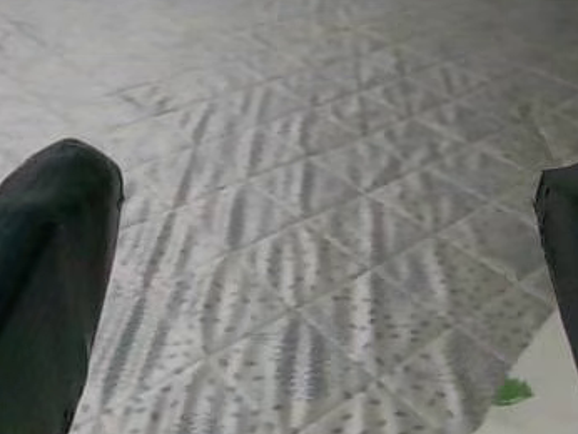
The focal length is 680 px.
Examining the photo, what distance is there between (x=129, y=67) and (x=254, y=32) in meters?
0.234

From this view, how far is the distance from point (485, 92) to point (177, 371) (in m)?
0.631

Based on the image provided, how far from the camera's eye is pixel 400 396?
54.2cm

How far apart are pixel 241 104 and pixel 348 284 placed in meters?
0.360

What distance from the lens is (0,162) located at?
777mm

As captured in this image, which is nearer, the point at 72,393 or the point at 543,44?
the point at 72,393

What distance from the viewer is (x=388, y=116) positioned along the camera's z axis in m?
0.897

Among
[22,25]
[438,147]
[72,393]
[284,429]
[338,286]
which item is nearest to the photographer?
[72,393]

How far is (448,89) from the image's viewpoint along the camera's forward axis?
967 millimetres

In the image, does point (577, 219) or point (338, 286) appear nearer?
point (577, 219)

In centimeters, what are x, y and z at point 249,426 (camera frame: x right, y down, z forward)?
(-2.9, 15.2, 51.3)

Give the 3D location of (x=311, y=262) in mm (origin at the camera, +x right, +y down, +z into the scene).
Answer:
(21, 43, 659)

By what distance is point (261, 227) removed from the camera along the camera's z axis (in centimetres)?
69.7

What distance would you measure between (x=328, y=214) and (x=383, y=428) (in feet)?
0.848

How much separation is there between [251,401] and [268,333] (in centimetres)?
7.1

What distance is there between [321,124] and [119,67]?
32.7 cm

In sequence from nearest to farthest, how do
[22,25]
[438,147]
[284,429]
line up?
[284,429], [438,147], [22,25]

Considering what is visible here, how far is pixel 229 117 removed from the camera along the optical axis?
2.866 ft

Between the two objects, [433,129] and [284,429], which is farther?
[433,129]

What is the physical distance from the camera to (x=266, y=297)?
0.619 m

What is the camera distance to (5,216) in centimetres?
7.1

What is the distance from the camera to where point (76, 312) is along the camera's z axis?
0.274 ft

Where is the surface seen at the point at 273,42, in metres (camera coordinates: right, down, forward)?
(-0.026, -0.279, 1.071)
